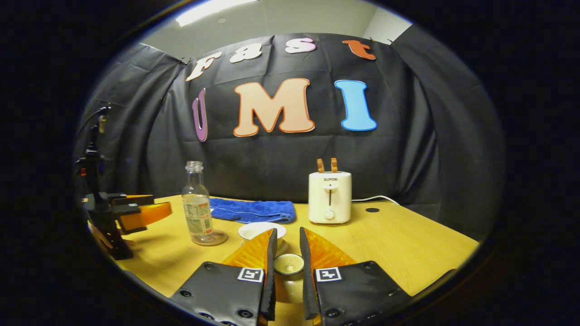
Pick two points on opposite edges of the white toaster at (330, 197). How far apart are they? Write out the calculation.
True size ≈ 12.6 cm
Endpoints: (308, 197), (351, 197)
Size in pixels = 351 − 308 = 43 px
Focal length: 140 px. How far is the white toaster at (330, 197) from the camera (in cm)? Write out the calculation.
Distance = focal length × true size / size in pixels = 140 × 12.6 / 43 = 41.0 cm
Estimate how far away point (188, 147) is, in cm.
73.7
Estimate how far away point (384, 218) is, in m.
0.372
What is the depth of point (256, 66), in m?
0.644
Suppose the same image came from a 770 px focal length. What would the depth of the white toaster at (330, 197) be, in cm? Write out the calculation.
Distance = focal length × true size / size in pixels = 770 × 12.6 / 43 = 225.6 cm
